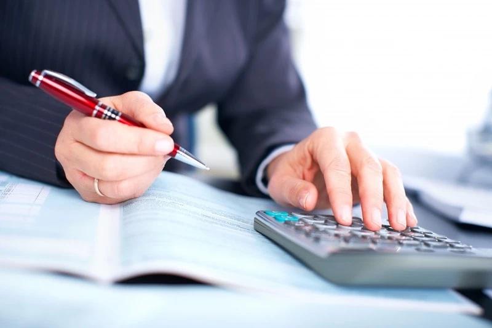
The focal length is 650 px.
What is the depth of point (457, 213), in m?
0.577
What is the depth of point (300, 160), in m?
0.575
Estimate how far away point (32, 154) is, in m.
0.510
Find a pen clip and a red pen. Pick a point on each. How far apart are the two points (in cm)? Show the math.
Pen clip: pixel (69, 82), depth ≈ 42.7 cm
Red pen: pixel (94, 106), depth ≈ 42.5 cm
Gap in the image plane ≈ 2.3 cm
Depth gap = 42.7 - 42.5 = 0.2 cm
Total distance = sqrt(gap in the image plane^2 + depth gap^2) = sqrt(2.3^2 + 0.2^2) = 2.3 cm
